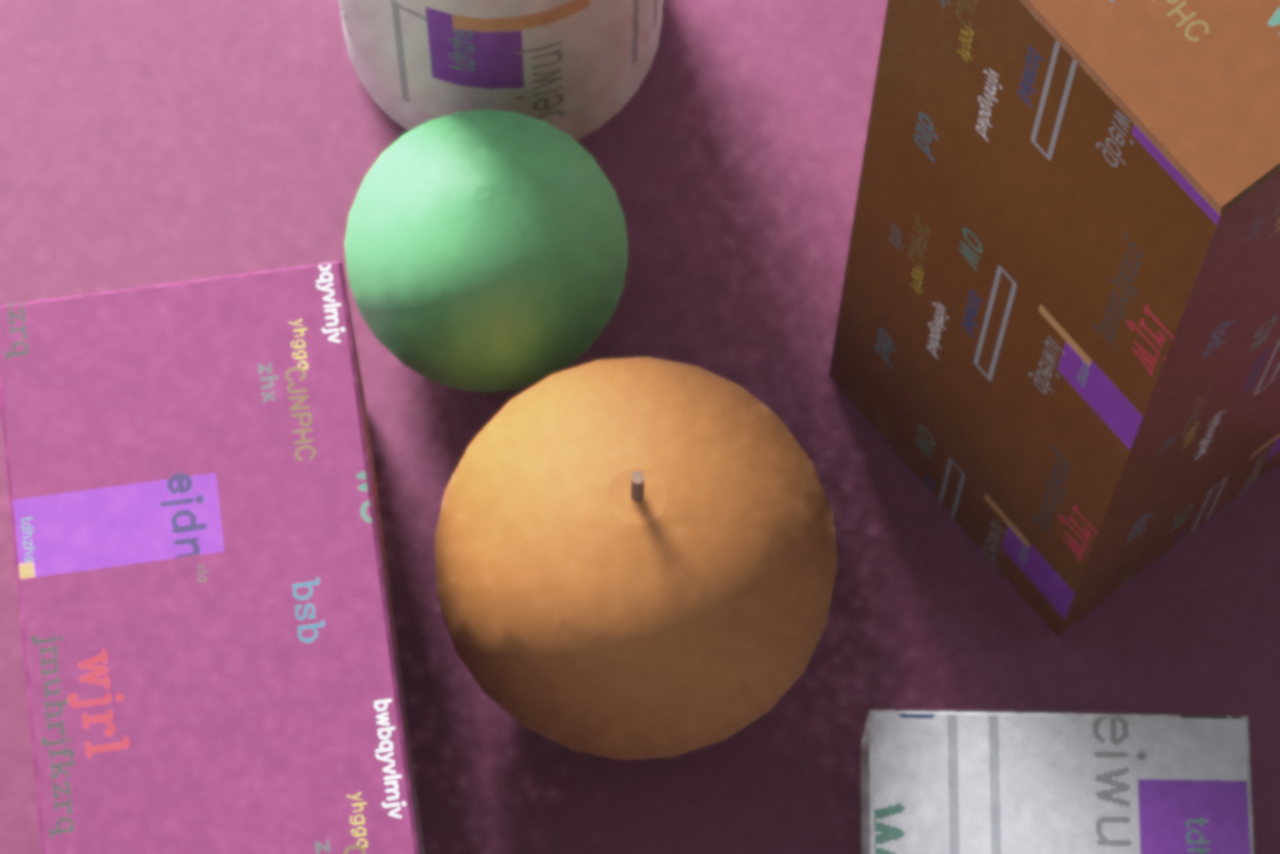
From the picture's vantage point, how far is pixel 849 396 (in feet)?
2.473

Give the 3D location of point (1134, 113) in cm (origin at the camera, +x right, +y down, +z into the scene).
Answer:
(7.4, -4.7, 54.9)

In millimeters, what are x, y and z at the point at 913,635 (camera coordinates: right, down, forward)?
(55, 42, 738)

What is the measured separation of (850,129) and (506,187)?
0.325 ft

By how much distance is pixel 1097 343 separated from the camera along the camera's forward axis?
2.027ft

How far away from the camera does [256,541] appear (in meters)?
0.663

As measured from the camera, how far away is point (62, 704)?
0.652 meters

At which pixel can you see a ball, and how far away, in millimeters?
[486, 250], 708 millimeters

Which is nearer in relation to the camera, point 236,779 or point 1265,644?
point 236,779

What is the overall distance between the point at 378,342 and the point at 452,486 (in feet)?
0.237

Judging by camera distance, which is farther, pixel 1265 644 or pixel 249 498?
pixel 1265 644

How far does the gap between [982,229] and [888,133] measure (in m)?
0.025

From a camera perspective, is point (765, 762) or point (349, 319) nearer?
point (349, 319)

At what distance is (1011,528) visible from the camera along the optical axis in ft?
2.358

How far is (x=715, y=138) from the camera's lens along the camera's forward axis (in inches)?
30.59

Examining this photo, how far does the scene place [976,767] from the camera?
0.701 metres

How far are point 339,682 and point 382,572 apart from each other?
0.022 metres

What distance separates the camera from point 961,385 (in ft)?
2.264
